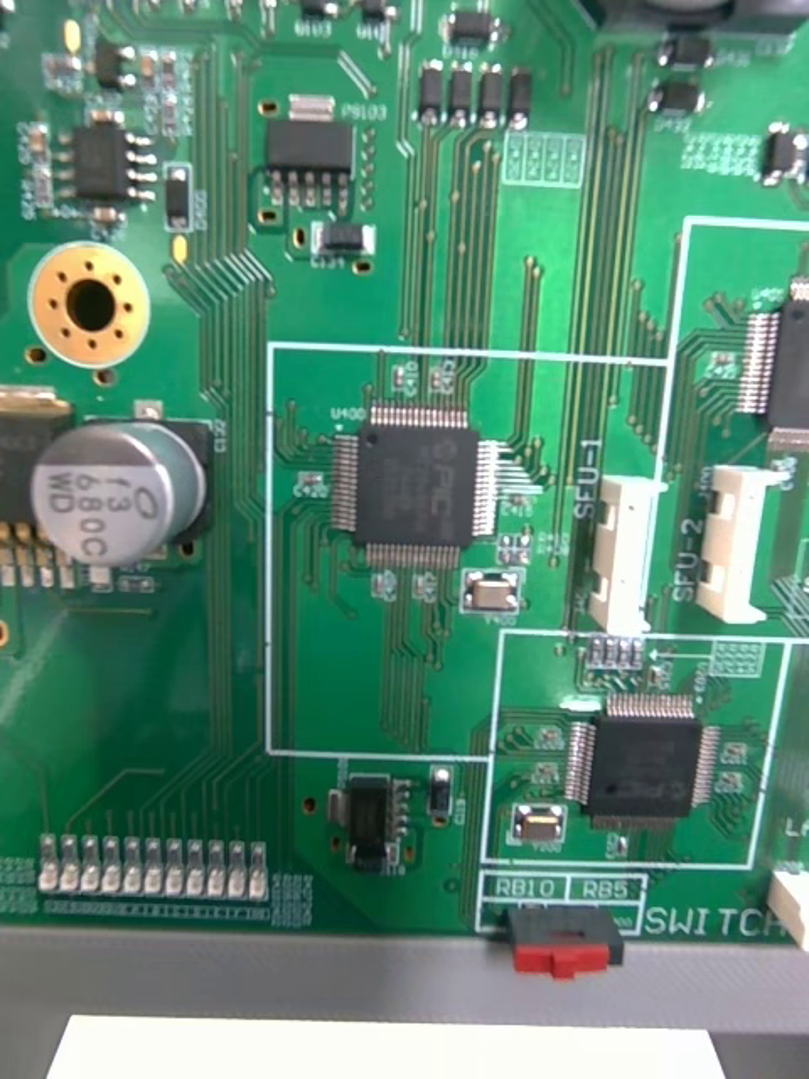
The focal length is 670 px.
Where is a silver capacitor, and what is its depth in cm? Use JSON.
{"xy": [91, 493], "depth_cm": 4.5}
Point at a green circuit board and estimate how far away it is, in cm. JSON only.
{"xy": [383, 638], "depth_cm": 5.8}
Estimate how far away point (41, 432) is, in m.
0.051
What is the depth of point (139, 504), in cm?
4.5
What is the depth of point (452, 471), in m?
0.055
